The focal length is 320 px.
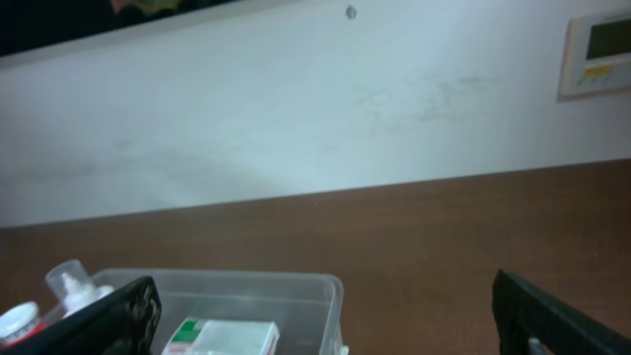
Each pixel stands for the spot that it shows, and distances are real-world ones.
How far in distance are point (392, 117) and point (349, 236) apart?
24.2 centimetres

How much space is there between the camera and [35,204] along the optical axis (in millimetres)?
823

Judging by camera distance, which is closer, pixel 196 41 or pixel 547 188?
pixel 547 188

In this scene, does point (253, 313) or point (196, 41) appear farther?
point (196, 41)

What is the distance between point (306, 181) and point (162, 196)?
1.150 feet

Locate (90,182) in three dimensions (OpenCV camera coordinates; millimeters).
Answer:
(-538, 16, 767)

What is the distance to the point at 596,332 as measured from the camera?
61 mm

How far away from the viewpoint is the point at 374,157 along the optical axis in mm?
651

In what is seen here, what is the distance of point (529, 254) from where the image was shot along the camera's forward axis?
425 mm

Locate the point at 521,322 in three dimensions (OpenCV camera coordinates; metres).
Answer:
(0.049, 0.035, 0.075)

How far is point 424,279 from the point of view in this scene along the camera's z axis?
42.3 centimetres

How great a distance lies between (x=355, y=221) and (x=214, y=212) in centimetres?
32.5

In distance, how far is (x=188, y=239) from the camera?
629 millimetres

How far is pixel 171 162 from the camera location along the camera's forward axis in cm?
71.3

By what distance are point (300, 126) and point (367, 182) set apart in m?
0.183

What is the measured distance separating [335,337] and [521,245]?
0.321 metres

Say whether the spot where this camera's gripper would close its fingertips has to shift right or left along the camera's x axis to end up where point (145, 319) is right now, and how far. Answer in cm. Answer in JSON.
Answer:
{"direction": "left", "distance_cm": 4.3}

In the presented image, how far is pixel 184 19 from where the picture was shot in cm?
58.3

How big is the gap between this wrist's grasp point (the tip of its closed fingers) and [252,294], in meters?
0.286

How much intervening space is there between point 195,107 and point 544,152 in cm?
68.5

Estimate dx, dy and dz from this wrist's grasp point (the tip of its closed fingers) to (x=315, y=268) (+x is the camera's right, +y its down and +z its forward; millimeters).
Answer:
(5, 105, 389)

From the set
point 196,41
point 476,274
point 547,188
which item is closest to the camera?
point 476,274

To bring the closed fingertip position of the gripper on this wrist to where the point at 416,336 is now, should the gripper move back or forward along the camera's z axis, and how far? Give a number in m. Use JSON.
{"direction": "forward", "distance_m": 0.256}

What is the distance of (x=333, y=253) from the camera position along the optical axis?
507 mm

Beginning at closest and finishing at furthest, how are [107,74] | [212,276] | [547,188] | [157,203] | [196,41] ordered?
[212,276], [547,188], [196,41], [107,74], [157,203]

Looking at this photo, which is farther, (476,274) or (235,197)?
(235,197)

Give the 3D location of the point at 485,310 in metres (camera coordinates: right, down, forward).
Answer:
(0.049, 0.038, 0.089)
